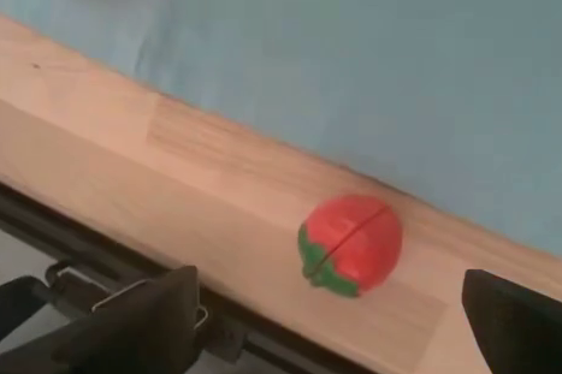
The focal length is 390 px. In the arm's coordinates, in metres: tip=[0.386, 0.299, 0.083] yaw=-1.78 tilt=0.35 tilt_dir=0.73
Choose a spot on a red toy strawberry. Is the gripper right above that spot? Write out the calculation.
Red toy strawberry: pixel (352, 244)
Spot straight below the gripper: (361, 243)
Error right in the image ≈ -0.003 m
Error up in the image ≈ -0.001 m
Image right, in the arm's axes = (cos(yaw), sin(yaw)) = (cos(-1.78), sin(-1.78)) = (-0.208, -0.978)
Image up, in the arm's axes = (-sin(yaw), cos(yaw)) = (0.978, -0.208)
Move = error right × image right + error up × image up = -0.003 × (-0.208, -0.978) + (-0.001) × (0.978, -0.208) = (0.000, 0.003) m
New position = tip + move = (0.386, 0.299) + (0.000, 0.003) = (0.386, 0.302) m
Length of the move = √(0.000² + 0.003²) = 0.003 m
Lined up (within 0.02 m)? 0.003 < 0.02, so yes
